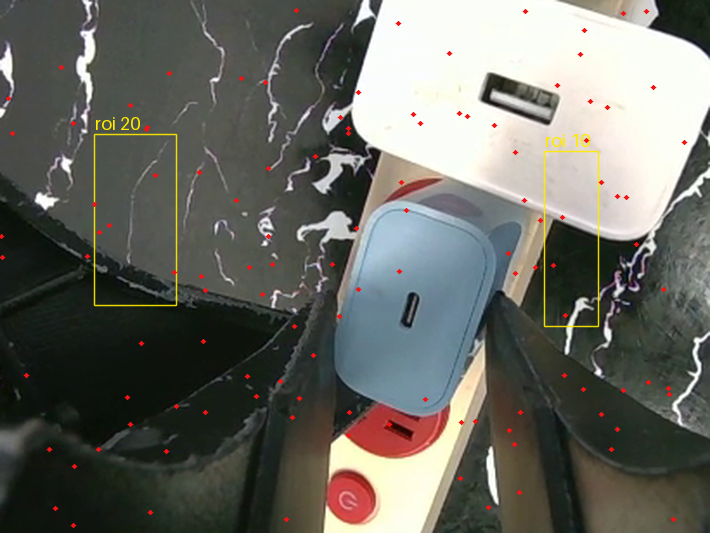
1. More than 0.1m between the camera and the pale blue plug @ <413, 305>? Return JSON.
{"result": true}
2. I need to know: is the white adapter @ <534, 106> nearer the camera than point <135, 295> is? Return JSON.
{"result": true}
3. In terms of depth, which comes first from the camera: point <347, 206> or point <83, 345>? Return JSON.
{"result": "point <83, 345>"}
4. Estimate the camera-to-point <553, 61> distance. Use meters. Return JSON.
{"result_m": 0.099}
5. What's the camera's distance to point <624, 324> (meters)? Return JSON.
{"result_m": 0.189}
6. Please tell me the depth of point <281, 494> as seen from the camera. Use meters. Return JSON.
{"result_m": 0.086}
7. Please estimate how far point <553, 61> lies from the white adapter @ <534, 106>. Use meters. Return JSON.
{"result_m": 0.008}
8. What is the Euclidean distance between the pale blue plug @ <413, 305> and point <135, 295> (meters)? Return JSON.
{"result_m": 0.052}
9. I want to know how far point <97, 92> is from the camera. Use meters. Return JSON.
{"result_m": 0.251}
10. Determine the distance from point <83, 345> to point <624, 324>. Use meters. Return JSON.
{"result_m": 0.140}
